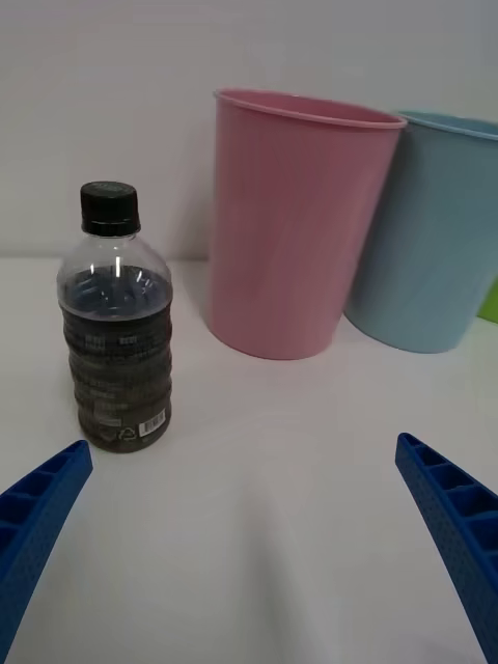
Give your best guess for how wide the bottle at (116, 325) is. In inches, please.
2.5 inches
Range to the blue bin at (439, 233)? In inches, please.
15.4 inches
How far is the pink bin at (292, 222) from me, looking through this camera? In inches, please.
13.3 inches
